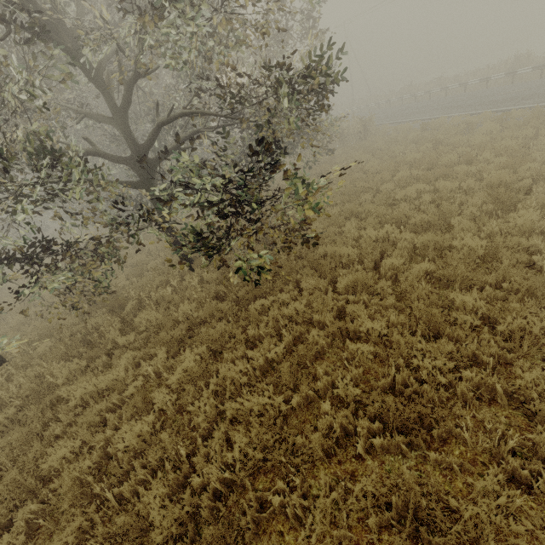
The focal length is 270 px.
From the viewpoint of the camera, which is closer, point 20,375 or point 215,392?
point 215,392

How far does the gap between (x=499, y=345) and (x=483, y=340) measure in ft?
0.65

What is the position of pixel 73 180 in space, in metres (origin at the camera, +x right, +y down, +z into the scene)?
(-3.20, -1.48, 4.38)

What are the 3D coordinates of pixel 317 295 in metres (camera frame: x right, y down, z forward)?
(1.04, 0.52, 6.33)

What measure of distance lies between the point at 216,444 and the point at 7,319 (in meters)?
13.0

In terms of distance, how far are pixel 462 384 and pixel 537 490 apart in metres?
1.24

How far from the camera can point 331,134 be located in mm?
14516

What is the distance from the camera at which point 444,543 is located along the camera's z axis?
266cm

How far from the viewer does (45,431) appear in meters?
5.86

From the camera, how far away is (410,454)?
3332 mm

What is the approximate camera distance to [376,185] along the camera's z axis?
10.9 metres

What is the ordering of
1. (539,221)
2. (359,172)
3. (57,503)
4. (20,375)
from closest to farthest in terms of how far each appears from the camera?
1. (57,503)
2. (539,221)
3. (20,375)
4. (359,172)

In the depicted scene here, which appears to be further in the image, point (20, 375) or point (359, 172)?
point (359, 172)

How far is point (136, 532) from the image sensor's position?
3.55 m

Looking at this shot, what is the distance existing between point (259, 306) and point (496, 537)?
15.7 ft

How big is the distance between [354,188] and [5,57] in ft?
33.0

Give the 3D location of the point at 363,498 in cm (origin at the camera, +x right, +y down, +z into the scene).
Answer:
(103, 258, 311)

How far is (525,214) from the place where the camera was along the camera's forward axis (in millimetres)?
6391

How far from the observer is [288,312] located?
6031mm

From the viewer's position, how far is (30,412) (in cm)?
569

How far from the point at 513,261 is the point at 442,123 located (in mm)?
16797

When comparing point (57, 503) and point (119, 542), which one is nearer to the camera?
point (119, 542)

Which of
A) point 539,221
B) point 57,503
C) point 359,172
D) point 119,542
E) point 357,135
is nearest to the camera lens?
point 119,542
